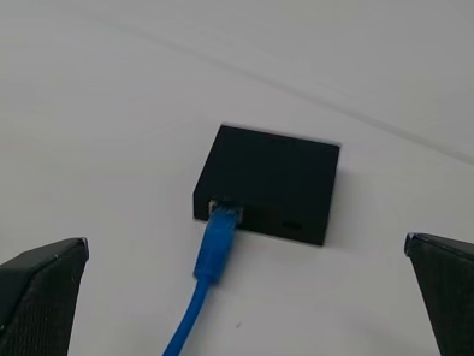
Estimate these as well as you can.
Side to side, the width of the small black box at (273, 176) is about 5.1 centimetres.
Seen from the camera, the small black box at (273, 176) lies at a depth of 18.8 centimetres.
